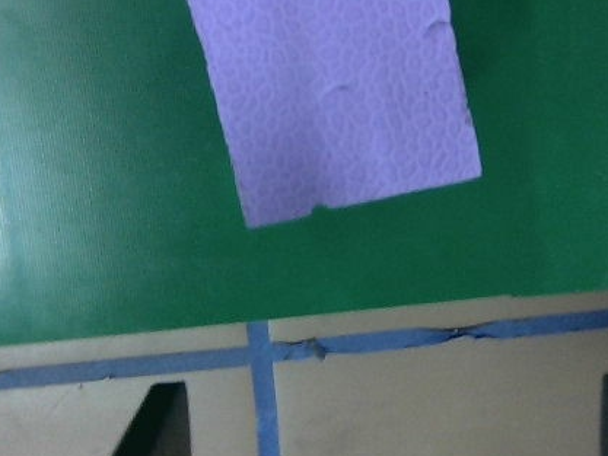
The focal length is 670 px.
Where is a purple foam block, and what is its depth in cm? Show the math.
Location: (328, 41)
Edge pixels: (217, 101), (456, 47)
Apparent size = sqrt((456 - 217)^2 + (101 - 47)^2) = 245 px
True size: about 6.6 cm
Depth = focal length * true size / apparent size = 670 * 6.6 / 245 = 18.0 cm
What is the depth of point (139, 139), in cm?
21.9
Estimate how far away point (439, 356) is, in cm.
33.1
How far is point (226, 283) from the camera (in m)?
0.229
